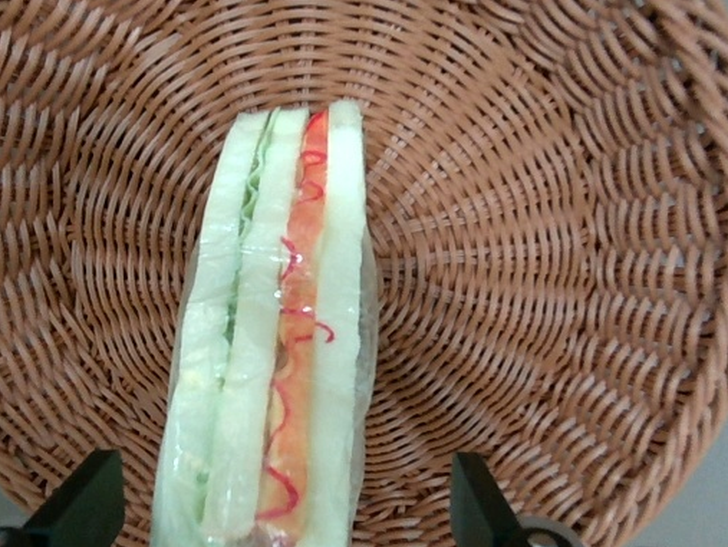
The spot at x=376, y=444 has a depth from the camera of 0.241 meters.
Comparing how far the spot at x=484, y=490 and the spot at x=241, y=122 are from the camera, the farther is the spot at x=241, y=122.
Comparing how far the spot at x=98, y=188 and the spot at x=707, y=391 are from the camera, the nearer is the spot at x=707, y=391.
